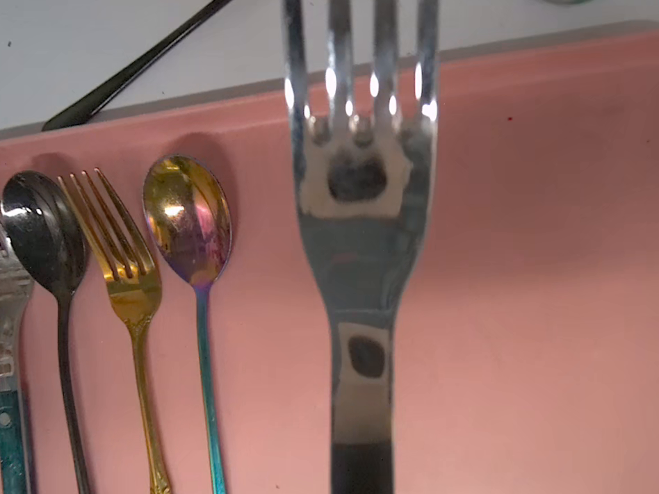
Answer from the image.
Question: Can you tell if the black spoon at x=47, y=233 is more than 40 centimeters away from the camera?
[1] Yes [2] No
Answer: 2

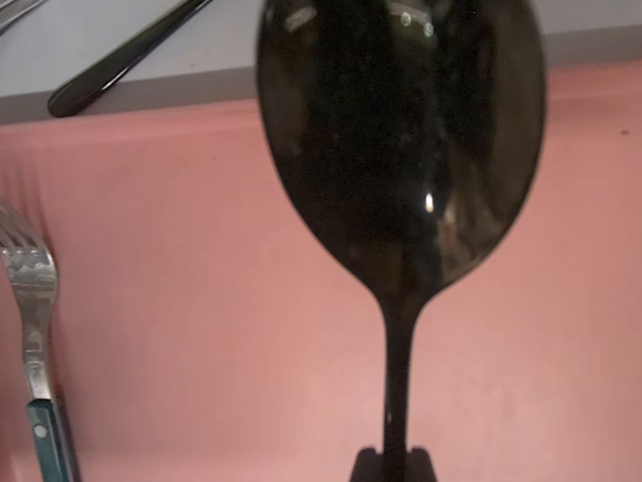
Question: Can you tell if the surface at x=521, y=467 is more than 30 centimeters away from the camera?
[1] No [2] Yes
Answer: 1

